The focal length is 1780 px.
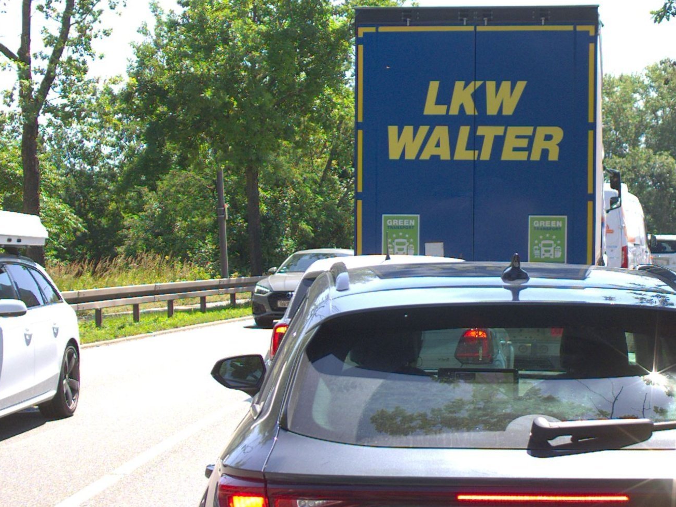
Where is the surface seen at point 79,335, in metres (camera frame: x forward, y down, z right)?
(15.24, 0.70, -2.22)

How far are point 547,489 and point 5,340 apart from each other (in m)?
9.88

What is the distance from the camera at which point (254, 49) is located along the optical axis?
3758 centimetres

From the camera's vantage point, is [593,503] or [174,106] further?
[174,106]

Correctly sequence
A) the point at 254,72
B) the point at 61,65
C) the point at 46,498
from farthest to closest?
the point at 254,72, the point at 61,65, the point at 46,498

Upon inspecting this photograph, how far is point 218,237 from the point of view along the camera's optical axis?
5263cm

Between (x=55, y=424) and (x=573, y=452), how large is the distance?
1129cm

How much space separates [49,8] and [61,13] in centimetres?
134

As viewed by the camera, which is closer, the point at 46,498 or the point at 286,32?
the point at 46,498

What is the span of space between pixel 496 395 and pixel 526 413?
85mm

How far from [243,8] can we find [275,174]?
4933 mm

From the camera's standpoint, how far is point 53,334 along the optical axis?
14.5 metres

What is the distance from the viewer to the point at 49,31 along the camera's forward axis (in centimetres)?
2870

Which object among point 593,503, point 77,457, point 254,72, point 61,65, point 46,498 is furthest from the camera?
point 254,72

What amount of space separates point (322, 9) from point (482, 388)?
35564mm

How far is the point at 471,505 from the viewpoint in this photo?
12.9 feet

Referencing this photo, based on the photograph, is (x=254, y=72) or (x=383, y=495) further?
(x=254, y=72)

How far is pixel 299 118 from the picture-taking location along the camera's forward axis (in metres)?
40.0

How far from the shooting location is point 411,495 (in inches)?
153

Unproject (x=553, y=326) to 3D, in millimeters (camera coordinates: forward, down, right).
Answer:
(4267, 175, 518)

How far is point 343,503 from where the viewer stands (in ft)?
12.6

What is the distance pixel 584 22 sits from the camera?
1848cm

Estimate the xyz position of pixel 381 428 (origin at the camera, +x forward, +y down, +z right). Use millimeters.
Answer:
(4053, 396, 98)
